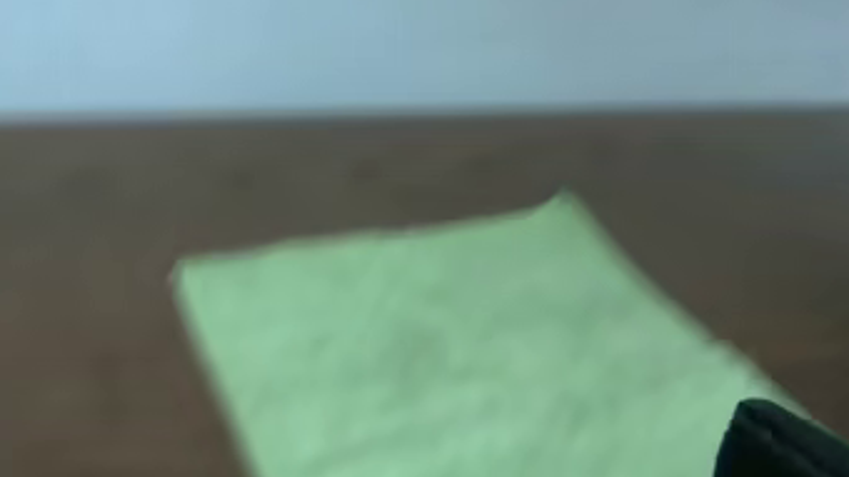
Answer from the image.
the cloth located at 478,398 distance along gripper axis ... 26.0 cm
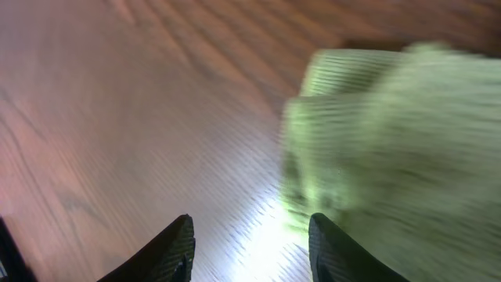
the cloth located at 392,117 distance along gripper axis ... 3.8 cm
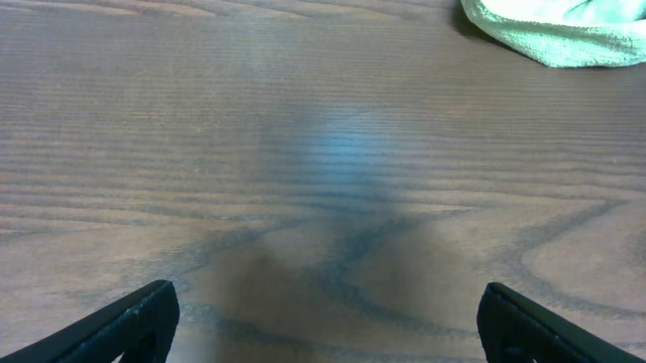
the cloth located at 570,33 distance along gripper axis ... 24.1 cm
